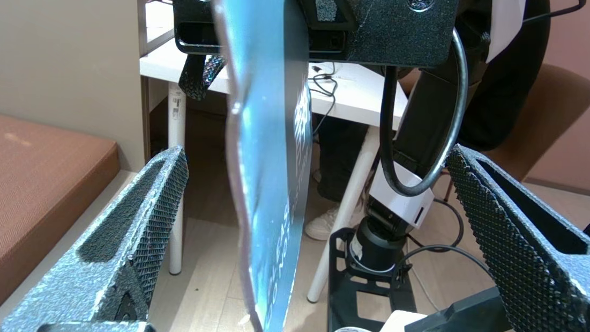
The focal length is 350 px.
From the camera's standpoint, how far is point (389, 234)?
56.8cm

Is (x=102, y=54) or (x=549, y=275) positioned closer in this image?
(x=549, y=275)

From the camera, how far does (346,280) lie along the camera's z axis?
23.69 inches

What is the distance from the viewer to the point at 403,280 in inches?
24.00

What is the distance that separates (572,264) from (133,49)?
2.529 feet

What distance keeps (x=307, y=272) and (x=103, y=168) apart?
0.780 metres

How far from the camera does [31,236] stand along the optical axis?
56.3 cm

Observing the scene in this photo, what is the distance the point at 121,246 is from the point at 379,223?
52.3cm

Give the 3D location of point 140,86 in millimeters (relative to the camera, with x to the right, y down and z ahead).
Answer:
(-330, -170, 736)

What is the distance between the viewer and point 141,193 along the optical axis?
9.2 cm

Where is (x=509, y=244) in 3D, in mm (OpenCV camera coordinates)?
(54, 20, 89)

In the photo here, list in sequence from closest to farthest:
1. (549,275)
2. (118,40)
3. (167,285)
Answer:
(549,275) → (118,40) → (167,285)

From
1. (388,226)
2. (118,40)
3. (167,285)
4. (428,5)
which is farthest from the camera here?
(167,285)

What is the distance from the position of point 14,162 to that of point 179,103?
1.113 ft

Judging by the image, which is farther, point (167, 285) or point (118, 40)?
point (167, 285)

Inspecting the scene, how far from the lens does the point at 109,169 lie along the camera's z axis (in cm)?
78.9

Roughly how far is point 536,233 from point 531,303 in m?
0.016

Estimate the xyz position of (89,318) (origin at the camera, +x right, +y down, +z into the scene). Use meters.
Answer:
(-0.035, 0.026, 0.058)

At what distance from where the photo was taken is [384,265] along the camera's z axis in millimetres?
597

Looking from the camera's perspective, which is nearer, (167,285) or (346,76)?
(346,76)

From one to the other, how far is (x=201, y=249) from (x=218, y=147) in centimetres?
65.3

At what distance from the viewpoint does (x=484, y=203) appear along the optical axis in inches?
3.94

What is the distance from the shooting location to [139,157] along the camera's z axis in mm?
838
